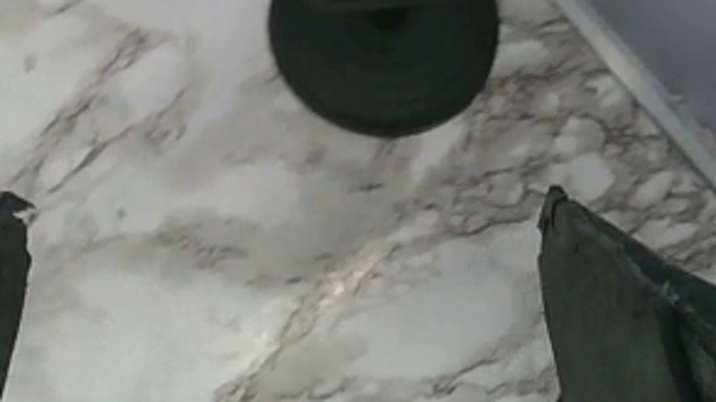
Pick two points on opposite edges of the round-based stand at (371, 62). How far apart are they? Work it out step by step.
Real size ≈ 10.1 cm
Edges: (280, 69), (495, 53)
Size in pixels = √((495 - 280)² + (69 - 53)²) = 216 px
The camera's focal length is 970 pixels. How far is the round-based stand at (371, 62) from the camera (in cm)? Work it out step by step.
Distance = focal length · real size / size in pixels = 970 · 10.1 / 216 = 45.4 cm
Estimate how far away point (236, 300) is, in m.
0.42
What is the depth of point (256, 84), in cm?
45.5
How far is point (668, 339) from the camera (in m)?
0.10
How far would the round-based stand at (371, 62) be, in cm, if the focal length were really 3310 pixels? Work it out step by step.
Distance = focal length · real size / size in pixels = 3310 · 10.1 / 216 = 154.8 cm
